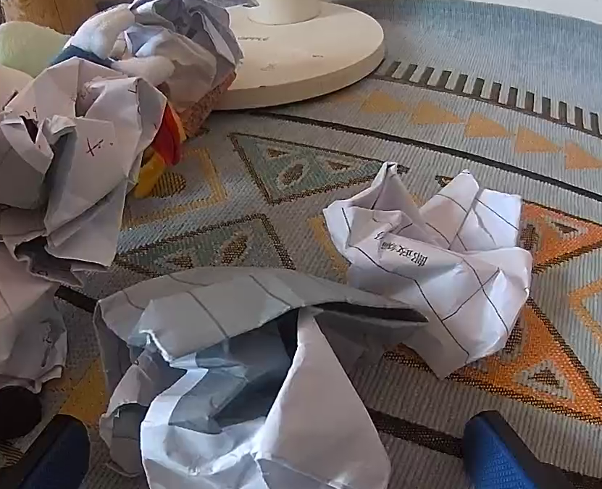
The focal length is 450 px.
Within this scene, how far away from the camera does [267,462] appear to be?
65 mm

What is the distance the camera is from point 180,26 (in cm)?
14.5

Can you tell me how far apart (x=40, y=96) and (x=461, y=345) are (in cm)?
13.1

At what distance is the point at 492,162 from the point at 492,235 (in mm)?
60

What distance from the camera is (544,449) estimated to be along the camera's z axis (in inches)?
3.77

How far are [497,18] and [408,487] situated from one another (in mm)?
290

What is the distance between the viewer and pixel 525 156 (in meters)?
0.178

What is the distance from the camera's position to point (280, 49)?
0.749ft

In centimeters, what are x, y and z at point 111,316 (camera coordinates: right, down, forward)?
(-3.8, 1.4, 8.3)

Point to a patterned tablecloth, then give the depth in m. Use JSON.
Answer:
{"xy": [594, 327], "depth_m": 0.119}

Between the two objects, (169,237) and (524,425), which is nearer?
(524,425)

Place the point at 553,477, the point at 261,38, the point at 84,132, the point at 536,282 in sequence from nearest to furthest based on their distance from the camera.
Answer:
the point at 553,477 → the point at 84,132 → the point at 536,282 → the point at 261,38

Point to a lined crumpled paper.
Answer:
(246, 414)

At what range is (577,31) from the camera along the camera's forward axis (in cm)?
23.2

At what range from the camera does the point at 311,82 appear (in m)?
0.203

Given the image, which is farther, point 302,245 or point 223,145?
point 223,145

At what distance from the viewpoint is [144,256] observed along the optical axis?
15.1 cm

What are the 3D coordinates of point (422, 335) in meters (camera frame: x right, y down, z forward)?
(0.031, 0.023, 0.109)

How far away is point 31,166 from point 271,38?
18.6cm
